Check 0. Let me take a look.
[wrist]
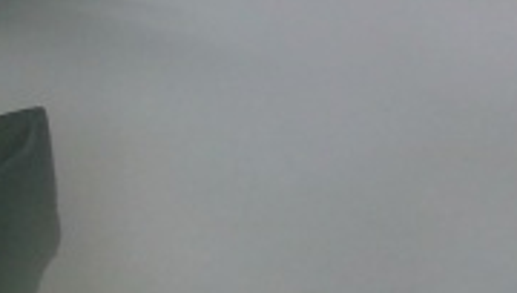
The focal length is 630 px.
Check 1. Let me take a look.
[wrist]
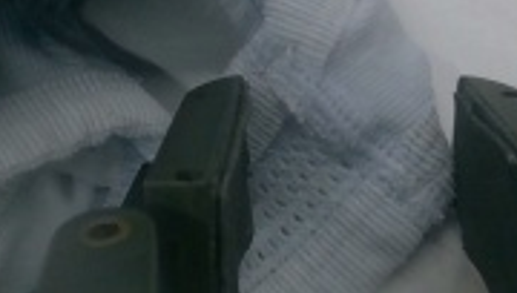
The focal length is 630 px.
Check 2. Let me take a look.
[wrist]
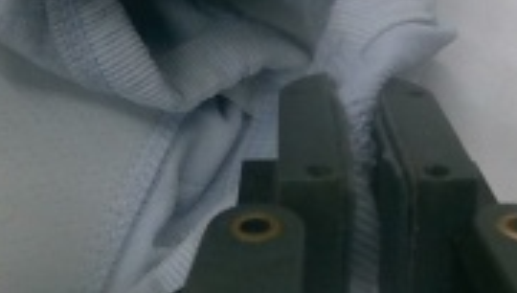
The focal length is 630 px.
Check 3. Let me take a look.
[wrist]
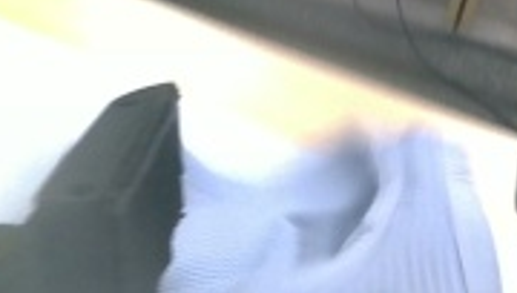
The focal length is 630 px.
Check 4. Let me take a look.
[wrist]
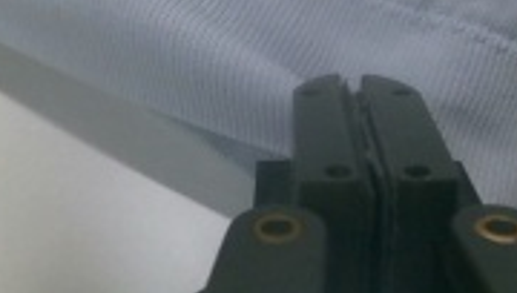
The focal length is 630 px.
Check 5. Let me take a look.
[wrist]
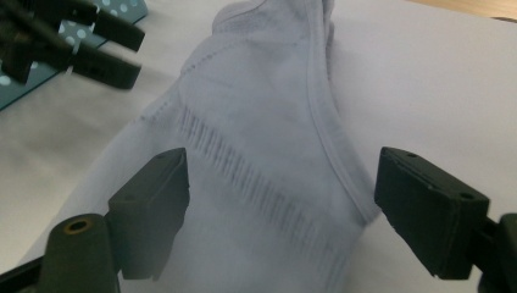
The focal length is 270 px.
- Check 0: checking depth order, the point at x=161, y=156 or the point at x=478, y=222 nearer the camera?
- Depth-wise, of the point at x=161, y=156 and the point at x=478, y=222, the nearer is the point at x=478, y=222.
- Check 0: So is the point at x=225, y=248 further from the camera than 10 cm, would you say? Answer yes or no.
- Yes
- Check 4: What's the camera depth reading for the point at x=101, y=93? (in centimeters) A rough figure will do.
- In camera coordinates, the point at x=101, y=93 has a depth of 17 cm.
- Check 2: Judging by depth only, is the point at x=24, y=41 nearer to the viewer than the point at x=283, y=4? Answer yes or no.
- Yes
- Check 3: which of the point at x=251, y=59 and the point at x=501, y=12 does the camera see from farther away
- In terms of distance to the camera, between the point at x=251, y=59 and the point at x=501, y=12 the larger belongs to the point at x=501, y=12.
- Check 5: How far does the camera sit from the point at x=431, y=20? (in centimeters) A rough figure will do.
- Looking through the camera, the point at x=431, y=20 is about 26 cm away.
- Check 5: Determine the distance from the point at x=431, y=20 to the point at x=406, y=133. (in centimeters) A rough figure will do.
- The straight-line distance between the point at x=431, y=20 and the point at x=406, y=133 is 14 cm.
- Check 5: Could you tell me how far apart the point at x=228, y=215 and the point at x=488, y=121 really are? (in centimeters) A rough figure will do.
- Measured in 3D, the distance from the point at x=228, y=215 to the point at x=488, y=121 is 19 cm.
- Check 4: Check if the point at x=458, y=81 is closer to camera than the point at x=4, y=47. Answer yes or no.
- Yes
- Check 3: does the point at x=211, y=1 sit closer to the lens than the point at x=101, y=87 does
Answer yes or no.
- No
